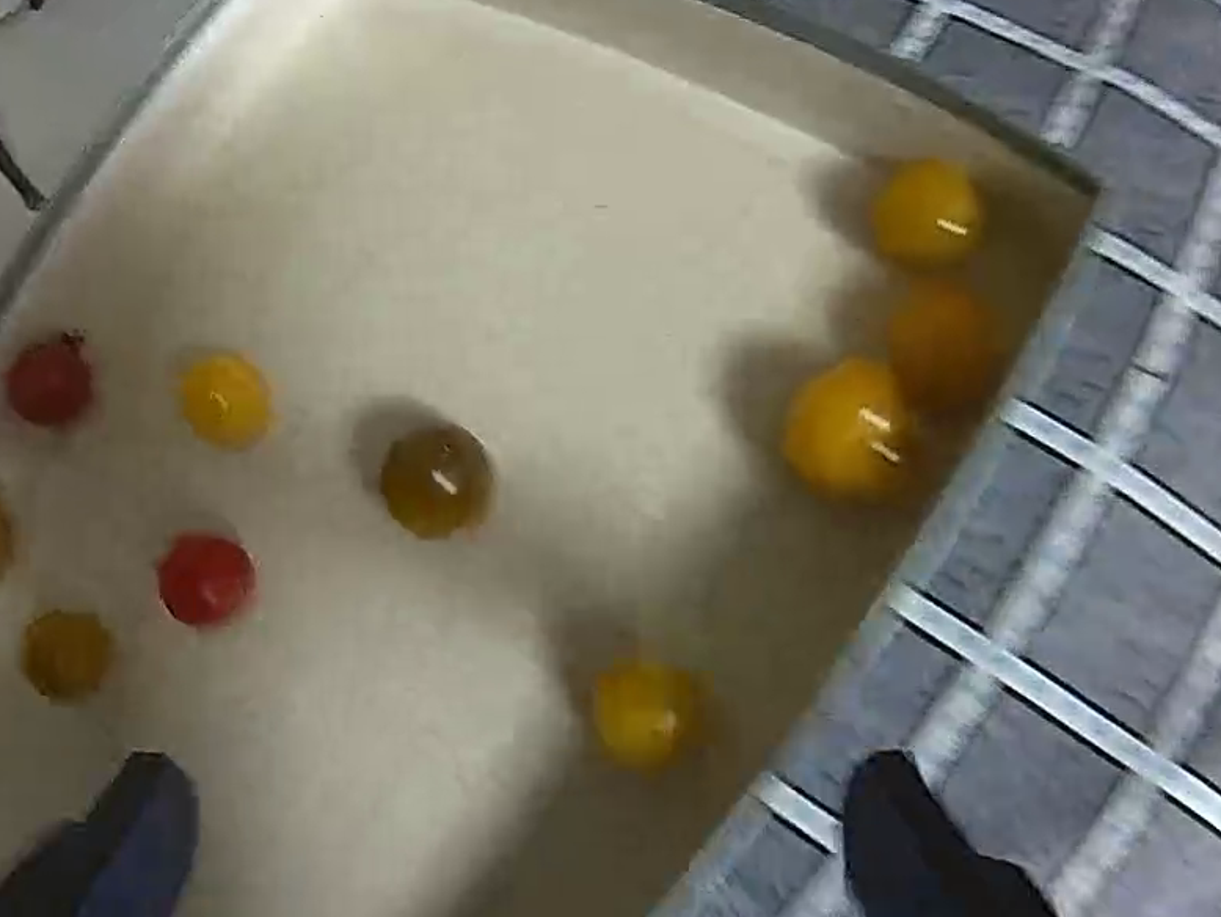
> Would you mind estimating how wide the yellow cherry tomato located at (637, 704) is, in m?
0.019 m.
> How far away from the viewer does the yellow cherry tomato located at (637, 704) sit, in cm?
16.8 cm.
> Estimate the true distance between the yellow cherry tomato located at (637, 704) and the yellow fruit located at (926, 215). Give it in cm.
10.6 cm.
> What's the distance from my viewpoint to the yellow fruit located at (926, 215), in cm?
16.5 cm.
